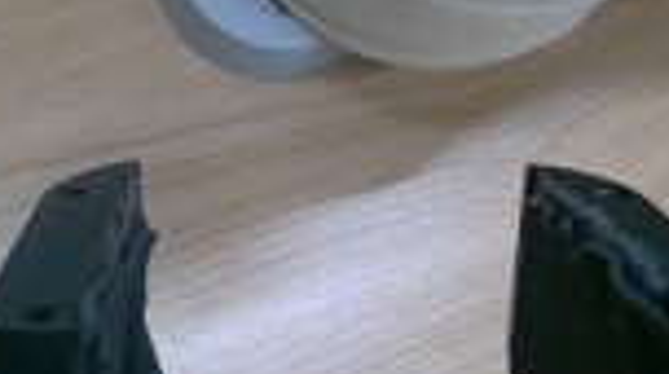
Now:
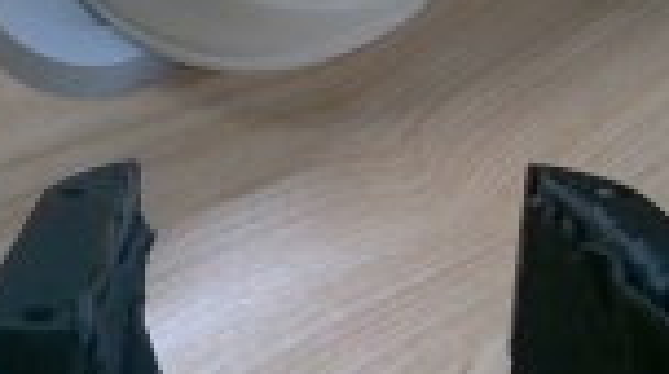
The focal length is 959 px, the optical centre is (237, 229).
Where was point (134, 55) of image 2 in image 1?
[310, 43]
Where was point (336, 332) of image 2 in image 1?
[471, 315]
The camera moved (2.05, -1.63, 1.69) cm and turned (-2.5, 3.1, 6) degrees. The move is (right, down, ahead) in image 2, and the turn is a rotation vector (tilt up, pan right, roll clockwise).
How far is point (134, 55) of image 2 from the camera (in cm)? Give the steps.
In image 1: (310, 43)
Lens distortion: small
Corrected for the turn = (310, 43) rotated by (2.5, -3.1, -6) degrees = (236, -4)
Parallax in x = 236 - 134 = 102 px
Pixels from centre = 236 - 237 = -1 px
Depth = (focal length · move right - pixels from centre · move ahead) / parallax = (959 · 2.05 - (-1) · 1.69) / 102 = (1965.95 - (-1.69)) / 102 = 1967.64 / 102 = 19.3 cm
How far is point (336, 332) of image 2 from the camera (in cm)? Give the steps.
In image 1: (471, 315)
Lens distortion: small
Corrected for the turn = (471, 315) rotated by (2.5, -3.1, -6) degrees = (422, 250)
Parallax in x = 422 - 336 = 86 px
Pixels from centre = 422 - 237 = 185 px
Depth = (focal length · move right - pixels from centre · move ahead) / parallax = (959 · 2.05 - 185 · 1.69) / 86 = (1965.95 - 312.65) / 86 = 1653.3 / 86 = 19.2 cm
